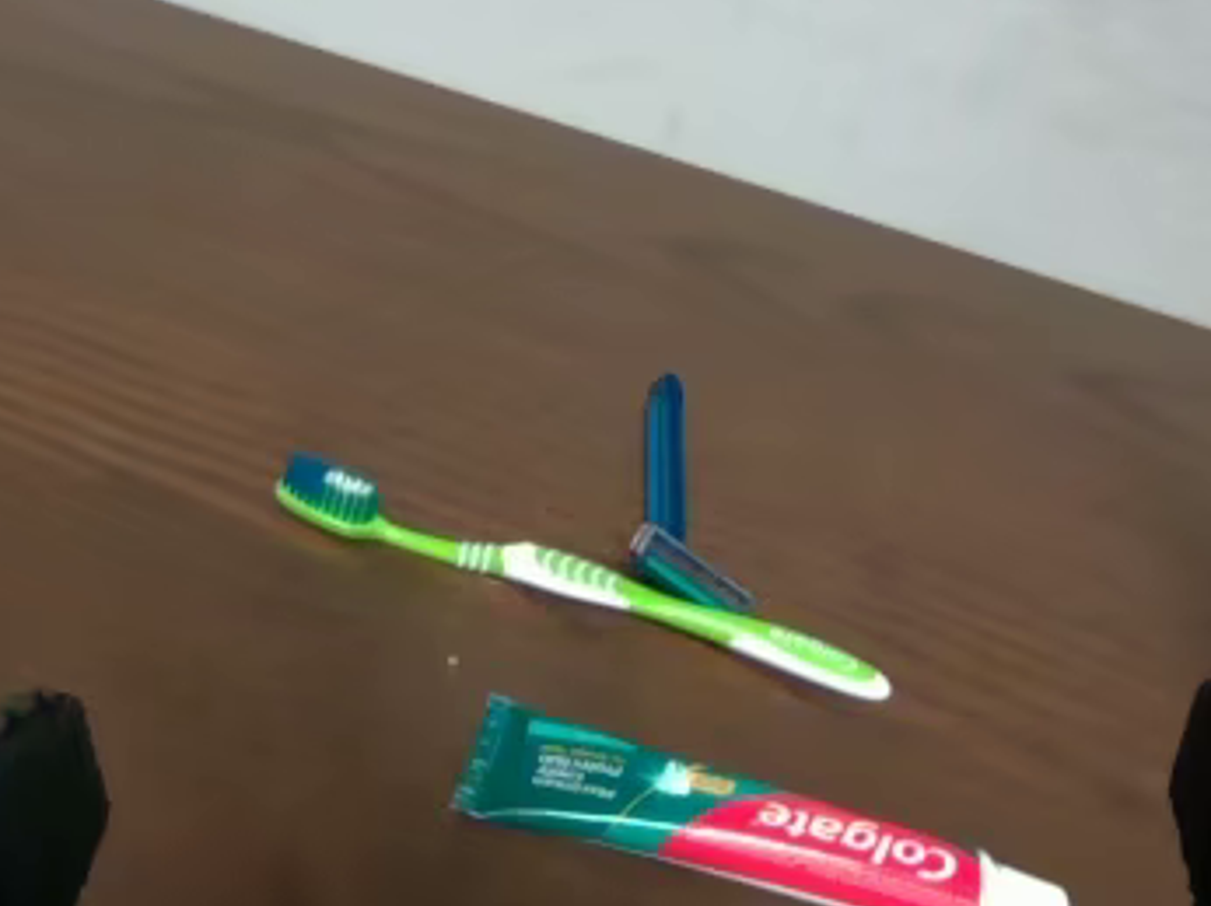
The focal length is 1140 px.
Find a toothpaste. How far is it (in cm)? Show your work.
Pixel: (558, 778)
Opposite edges: (756, 881), (785, 792)
Apparent size = √((785 − 756)² + (881 − 792)²) = 94 px
Physical size ≈ 2.1 cm
Depth = focal length × physical size ÷ apparent size = 1140 × 2.1 ÷ 94 = 25.5 cm
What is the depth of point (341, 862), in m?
0.249
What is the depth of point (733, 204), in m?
0.589
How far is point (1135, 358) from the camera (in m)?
0.558
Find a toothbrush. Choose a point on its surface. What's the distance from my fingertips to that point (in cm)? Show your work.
Where the fingertips would meet: at (598, 745), depth ≈ 9.5 cm
Toothbrush: at (327, 494), depth ≈ 32.8 cm
Forward = object depth − fingertip depth = 32.8 − 9.5 = 23.3 cm
Right of the fingertips ≈ -8.1 cm
Down from the fingertips ≈ 1.0 cm
Distance = √(forward² + right² + down²) = √(23.3² + (-8.1)² + 1.0²) = 24.7 cm
